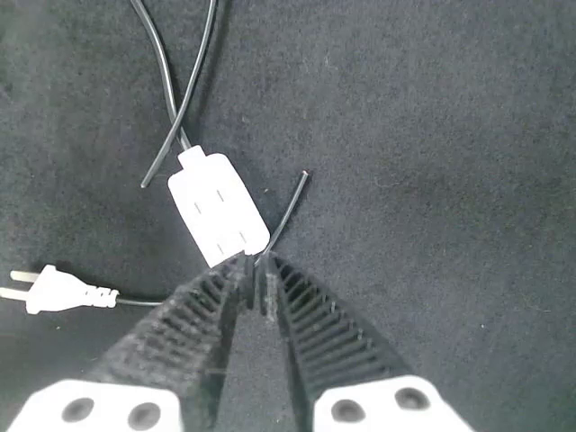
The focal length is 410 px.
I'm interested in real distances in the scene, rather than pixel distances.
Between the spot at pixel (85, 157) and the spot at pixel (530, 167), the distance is 214 millimetres.
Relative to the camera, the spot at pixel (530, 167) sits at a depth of 193 millimetres.
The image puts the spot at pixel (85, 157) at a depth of 201 millimetres.
